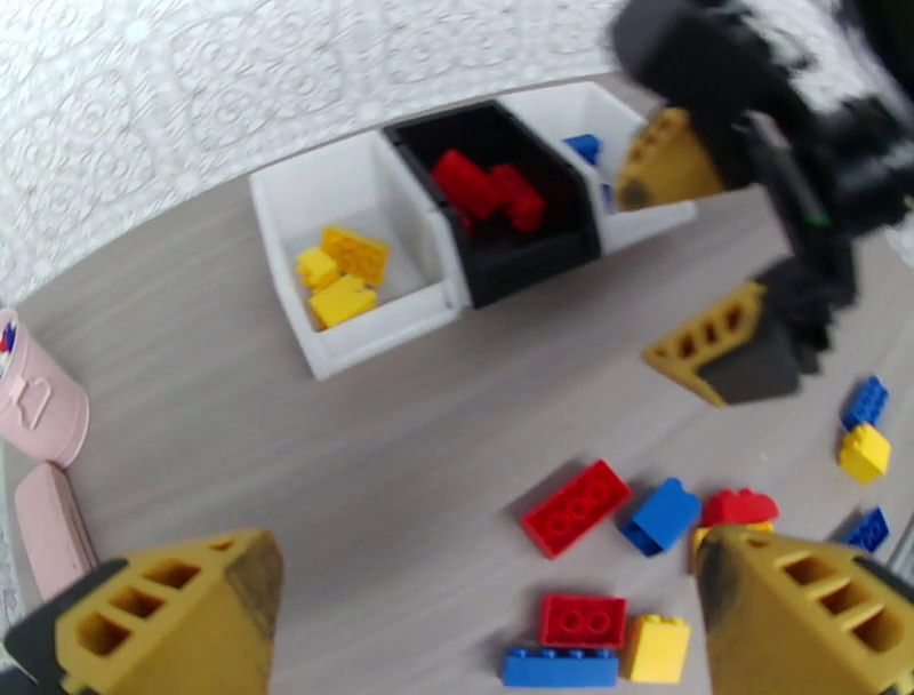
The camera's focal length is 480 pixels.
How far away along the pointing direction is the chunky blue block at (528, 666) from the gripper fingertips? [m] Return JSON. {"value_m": 0.043}
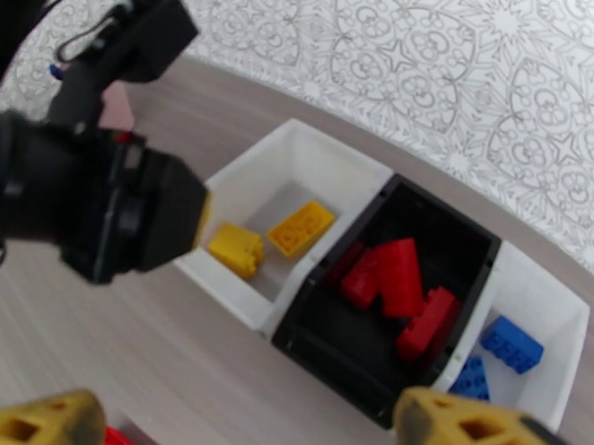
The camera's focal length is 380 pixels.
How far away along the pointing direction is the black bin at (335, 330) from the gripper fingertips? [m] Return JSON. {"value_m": 0.182}
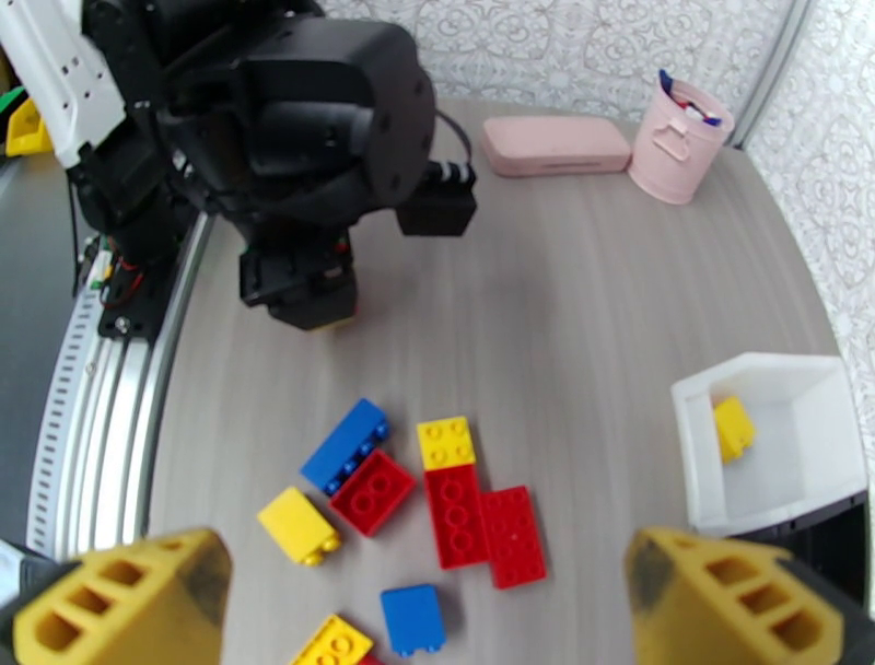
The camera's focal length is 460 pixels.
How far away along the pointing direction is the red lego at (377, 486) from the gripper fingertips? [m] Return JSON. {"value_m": 0.144}
